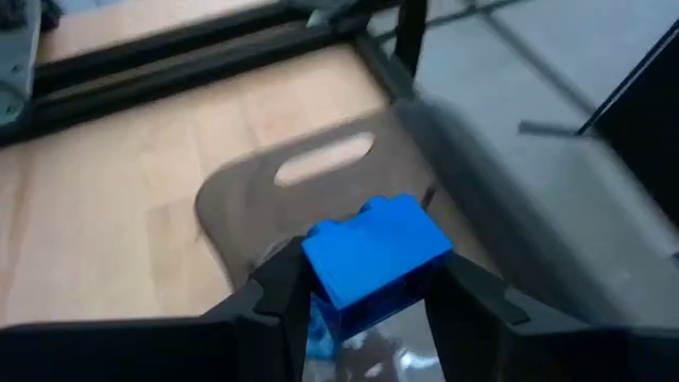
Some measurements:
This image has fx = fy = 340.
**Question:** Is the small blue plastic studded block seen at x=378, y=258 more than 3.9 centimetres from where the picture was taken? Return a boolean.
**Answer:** true

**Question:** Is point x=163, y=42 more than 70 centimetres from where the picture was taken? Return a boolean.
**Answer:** false

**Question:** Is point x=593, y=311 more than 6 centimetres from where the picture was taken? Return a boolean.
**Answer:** true

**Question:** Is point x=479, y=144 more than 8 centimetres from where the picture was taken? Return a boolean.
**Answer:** true

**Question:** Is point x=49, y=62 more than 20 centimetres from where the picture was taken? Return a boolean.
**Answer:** true

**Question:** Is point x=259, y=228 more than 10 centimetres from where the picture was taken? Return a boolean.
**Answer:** true

